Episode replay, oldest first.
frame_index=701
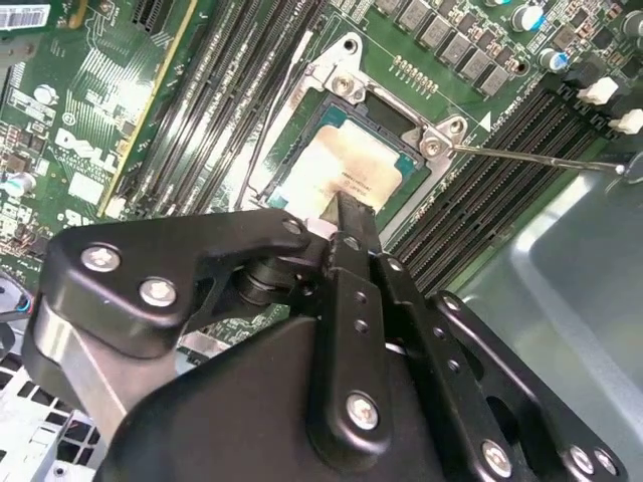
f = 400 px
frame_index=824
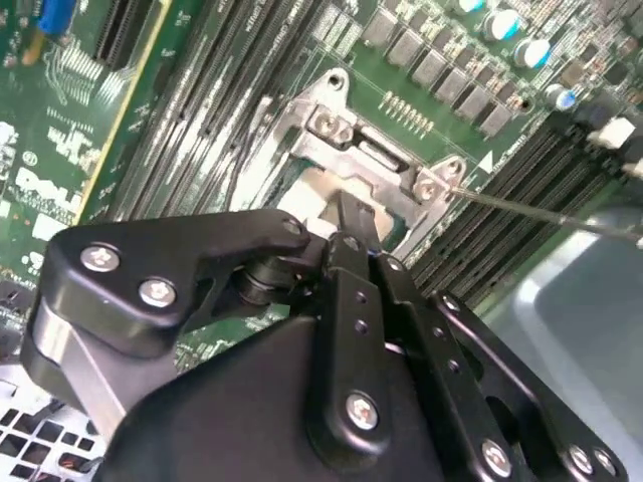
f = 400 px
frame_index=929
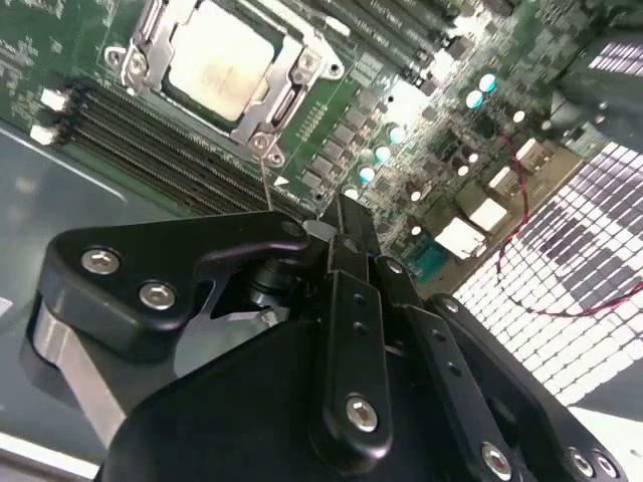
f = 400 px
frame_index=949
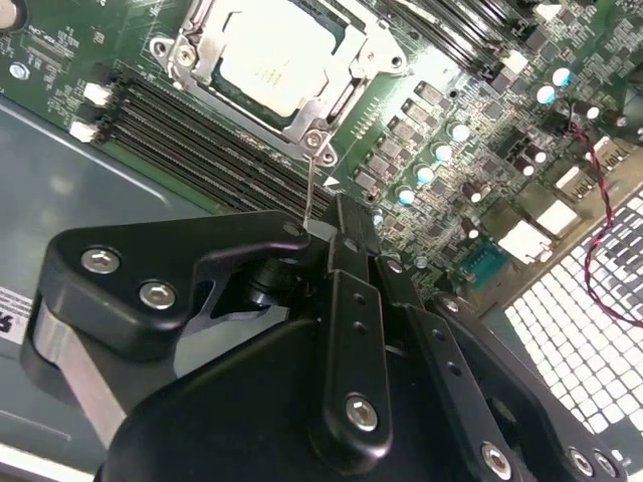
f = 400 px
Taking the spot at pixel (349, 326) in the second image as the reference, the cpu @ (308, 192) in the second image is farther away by 0.07 metres.
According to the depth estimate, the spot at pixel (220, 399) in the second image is 0.06 metres from the camera.
